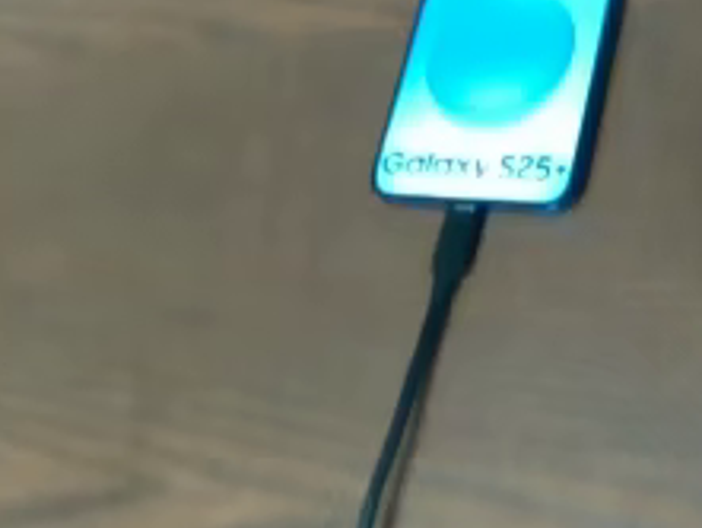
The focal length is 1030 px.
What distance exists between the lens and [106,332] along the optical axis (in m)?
0.395

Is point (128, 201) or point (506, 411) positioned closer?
point (506, 411)

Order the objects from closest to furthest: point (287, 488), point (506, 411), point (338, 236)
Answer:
1. point (506, 411)
2. point (287, 488)
3. point (338, 236)

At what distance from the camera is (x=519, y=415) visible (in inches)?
12.01

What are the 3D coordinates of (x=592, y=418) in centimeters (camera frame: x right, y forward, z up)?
(6.9, 29.4, -4.4)

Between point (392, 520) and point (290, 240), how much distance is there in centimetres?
10.7

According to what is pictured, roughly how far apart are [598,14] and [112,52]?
0.730ft

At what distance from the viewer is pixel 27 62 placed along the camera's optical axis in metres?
0.477

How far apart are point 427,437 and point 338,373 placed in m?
0.039

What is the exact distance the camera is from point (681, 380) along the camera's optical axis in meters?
0.285

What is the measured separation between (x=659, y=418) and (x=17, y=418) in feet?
0.792

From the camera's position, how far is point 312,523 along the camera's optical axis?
325 mm

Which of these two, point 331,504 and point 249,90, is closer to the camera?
point 331,504

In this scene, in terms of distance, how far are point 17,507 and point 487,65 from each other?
231 mm

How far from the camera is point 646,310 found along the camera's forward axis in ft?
0.974

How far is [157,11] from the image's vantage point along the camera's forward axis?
0.448 meters

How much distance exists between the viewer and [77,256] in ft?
1.366

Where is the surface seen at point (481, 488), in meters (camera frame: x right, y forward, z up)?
(0.038, 0.303, -0.065)

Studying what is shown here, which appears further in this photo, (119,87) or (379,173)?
(119,87)

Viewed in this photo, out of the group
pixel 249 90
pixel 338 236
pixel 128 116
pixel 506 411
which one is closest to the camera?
pixel 506 411

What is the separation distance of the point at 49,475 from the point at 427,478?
150mm

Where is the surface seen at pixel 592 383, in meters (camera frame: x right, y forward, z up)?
(0.070, 0.297, -0.034)

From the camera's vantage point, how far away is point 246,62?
0.411 m
